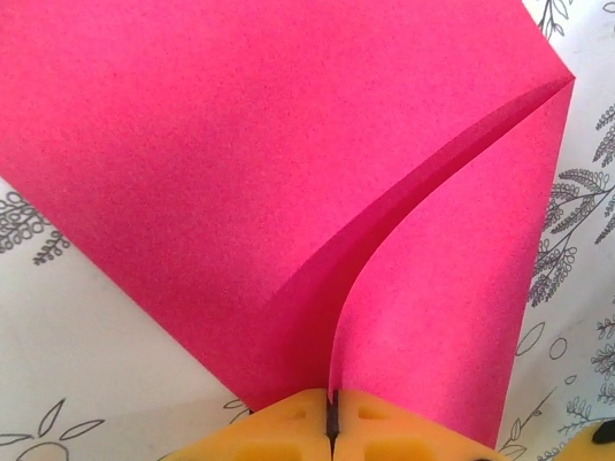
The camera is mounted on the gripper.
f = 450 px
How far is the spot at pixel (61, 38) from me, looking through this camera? Around 69 millimetres.
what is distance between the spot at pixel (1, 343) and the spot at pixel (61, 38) Around 48 millimetres.
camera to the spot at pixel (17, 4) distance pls Around 66 millimetres.
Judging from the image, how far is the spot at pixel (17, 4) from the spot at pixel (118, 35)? Around 13 millimetres.
